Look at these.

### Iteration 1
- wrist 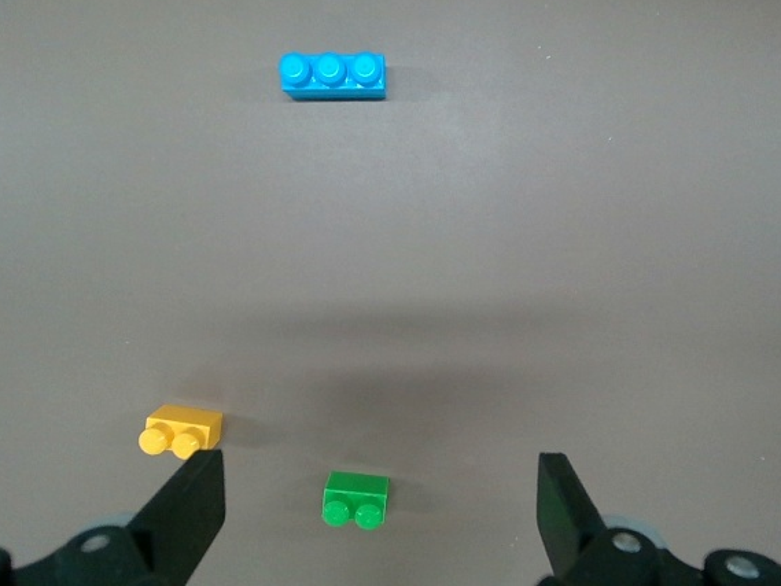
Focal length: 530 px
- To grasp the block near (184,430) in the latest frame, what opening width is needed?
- 7.1 centimeters.

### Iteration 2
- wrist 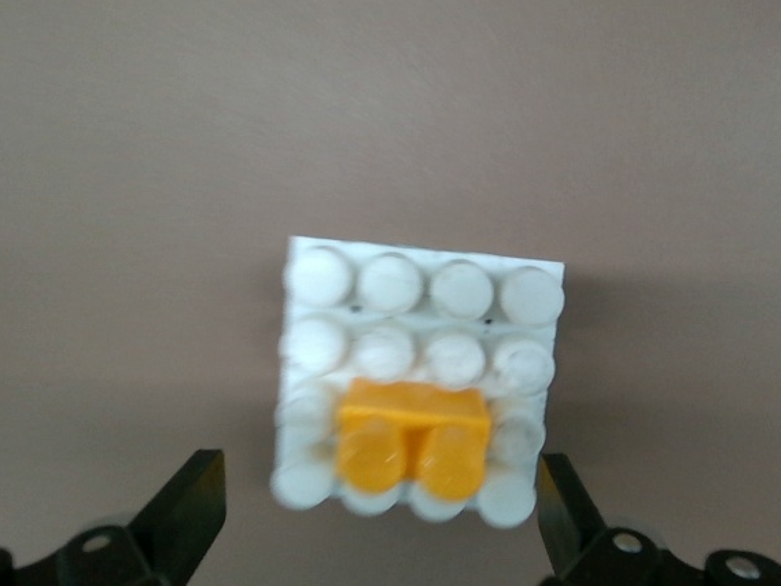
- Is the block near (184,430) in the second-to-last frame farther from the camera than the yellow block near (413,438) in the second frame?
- Yes.
